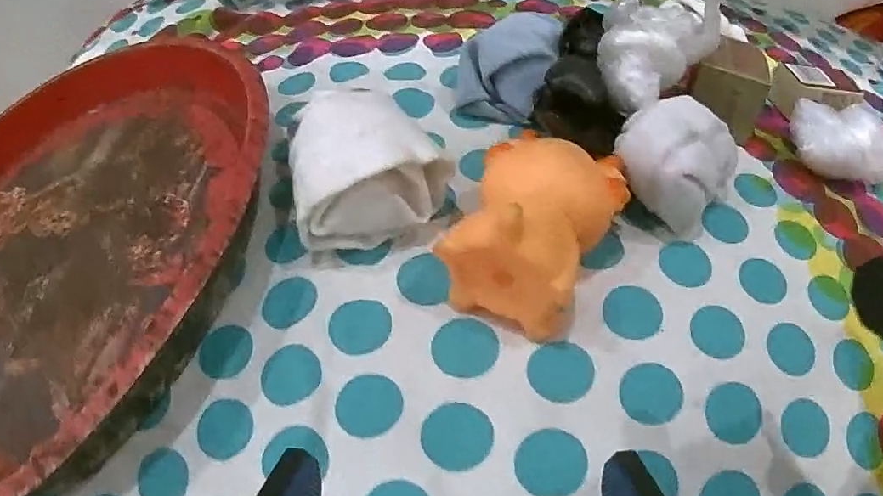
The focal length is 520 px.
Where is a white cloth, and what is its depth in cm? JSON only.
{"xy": [371, 175], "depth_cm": 18.0}
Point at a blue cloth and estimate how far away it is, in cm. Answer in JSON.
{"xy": [503, 64], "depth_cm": 23.5}
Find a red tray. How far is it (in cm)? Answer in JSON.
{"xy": [65, 267], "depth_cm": 22.1}
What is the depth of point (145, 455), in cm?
17.0
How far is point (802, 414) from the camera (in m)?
0.169
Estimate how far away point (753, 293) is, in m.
0.198
